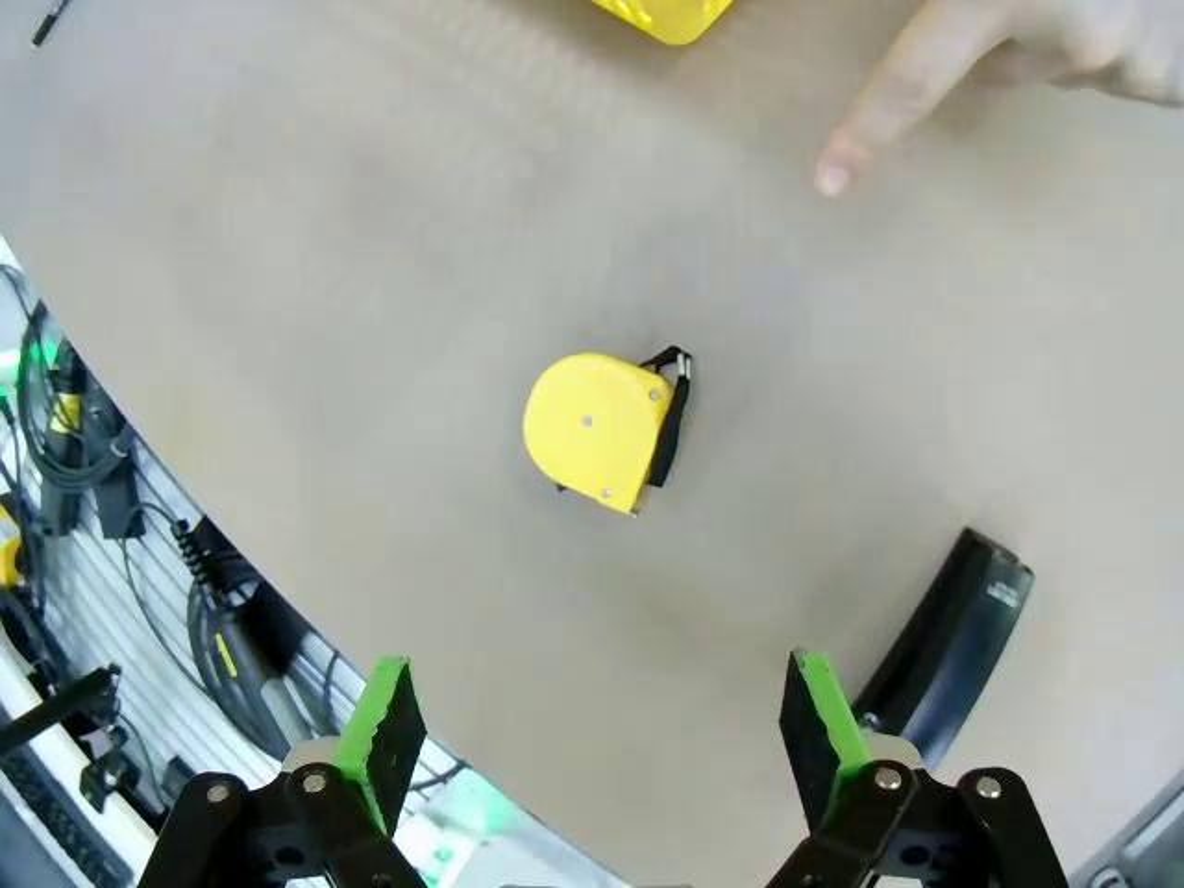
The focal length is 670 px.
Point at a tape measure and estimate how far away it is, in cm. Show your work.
Position in the image: (602, 431)
Edge pixels: (528, 402), (678, 436)
Apparent span = sqrt((678 - 528)**2 + (436 - 402)**2) = 154 px
Actual span ~ 6.4 cm
Distance = focal length * actual span / apparent span = 670 * 6.4 / 154 = 27.8 cm
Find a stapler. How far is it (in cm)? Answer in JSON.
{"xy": [944, 631], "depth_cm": 24.8}
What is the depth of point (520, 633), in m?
0.322
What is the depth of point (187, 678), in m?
0.568
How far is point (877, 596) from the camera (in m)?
0.284
